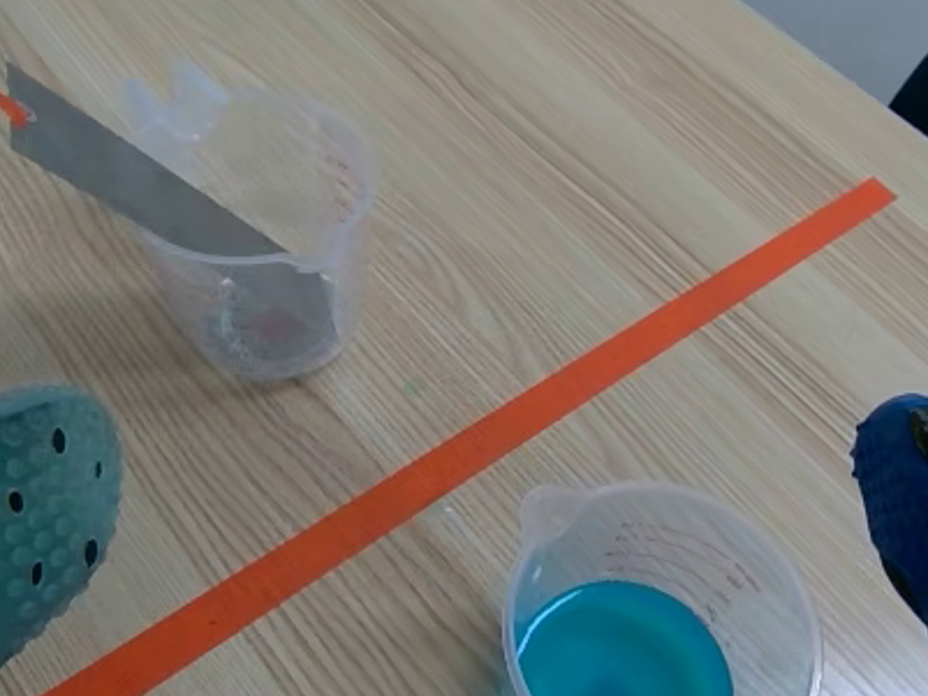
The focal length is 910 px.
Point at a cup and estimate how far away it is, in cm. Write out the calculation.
Location: (290, 167)
Endpoints: (245, 86), (274, 379)
Size in the image = √((274 - 245)² + (379 - 86)²) = 294 px
Real size ≈ 11.6 cm
Distance from the camera = focal length × real size / size in the image = 910 × 11.6 / 294 = 35.9 cm
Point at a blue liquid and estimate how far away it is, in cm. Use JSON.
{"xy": [623, 671], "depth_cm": 31.8}
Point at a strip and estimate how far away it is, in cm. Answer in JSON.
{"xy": [105, 687], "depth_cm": 30.3}
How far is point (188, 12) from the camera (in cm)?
51.1
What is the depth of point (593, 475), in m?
0.384
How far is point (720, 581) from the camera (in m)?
0.296
